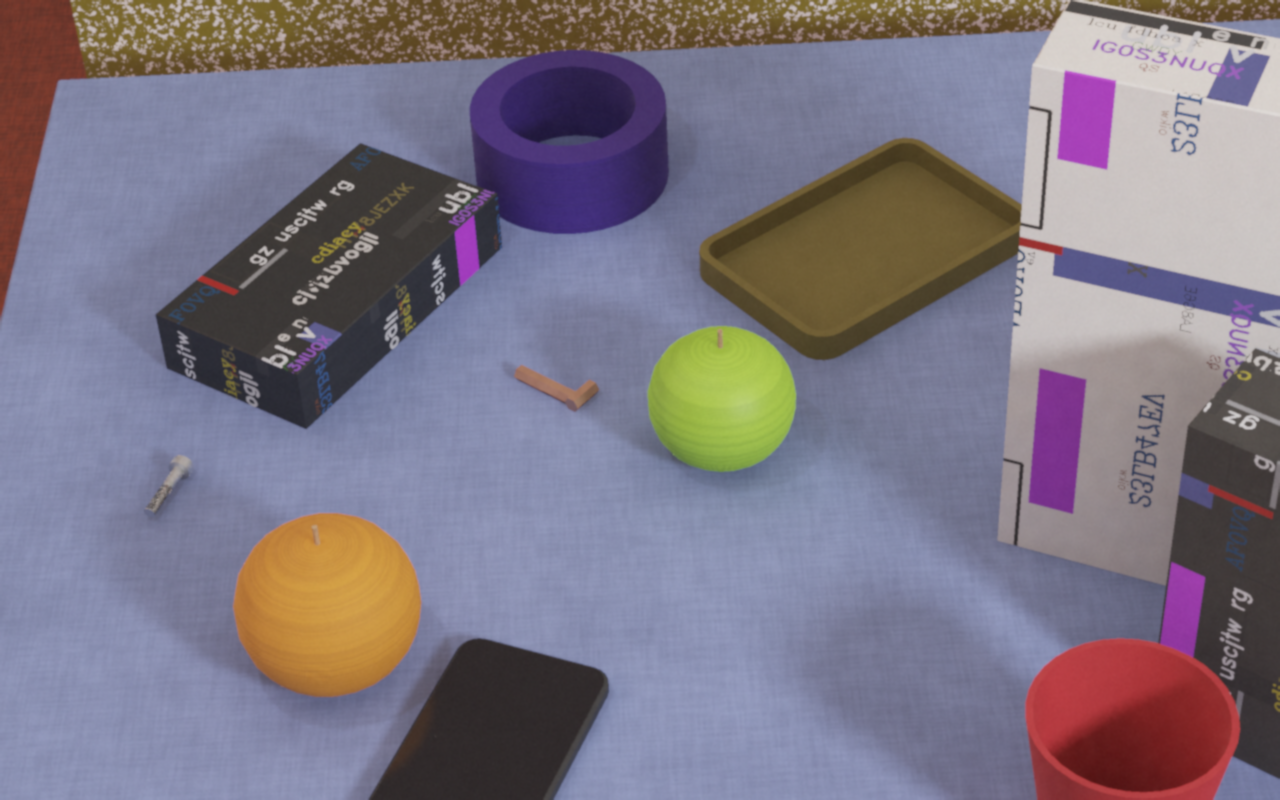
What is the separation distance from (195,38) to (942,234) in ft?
1.79

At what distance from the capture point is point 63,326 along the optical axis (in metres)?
1.39

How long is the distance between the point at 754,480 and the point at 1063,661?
9.80 inches

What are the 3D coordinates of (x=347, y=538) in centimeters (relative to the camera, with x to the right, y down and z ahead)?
(-13.0, 6.1, 115.0)

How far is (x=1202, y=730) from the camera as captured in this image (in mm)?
1071

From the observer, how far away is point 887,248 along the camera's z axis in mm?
1407

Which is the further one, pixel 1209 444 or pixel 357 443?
pixel 357 443

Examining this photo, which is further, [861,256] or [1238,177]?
[861,256]

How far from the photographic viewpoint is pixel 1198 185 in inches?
41.84

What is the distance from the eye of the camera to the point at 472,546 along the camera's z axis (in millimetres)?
1251

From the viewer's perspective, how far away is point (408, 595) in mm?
1155

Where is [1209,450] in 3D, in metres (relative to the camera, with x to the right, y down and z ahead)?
(0.228, 0.020, 1.039)

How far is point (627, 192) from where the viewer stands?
1427 millimetres

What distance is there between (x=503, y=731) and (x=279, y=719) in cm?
10.5

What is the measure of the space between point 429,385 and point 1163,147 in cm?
44.0

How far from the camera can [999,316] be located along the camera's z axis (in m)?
1.36

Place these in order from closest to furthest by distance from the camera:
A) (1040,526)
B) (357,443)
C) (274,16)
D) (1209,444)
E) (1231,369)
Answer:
1. (1209,444)
2. (1231,369)
3. (1040,526)
4. (357,443)
5. (274,16)
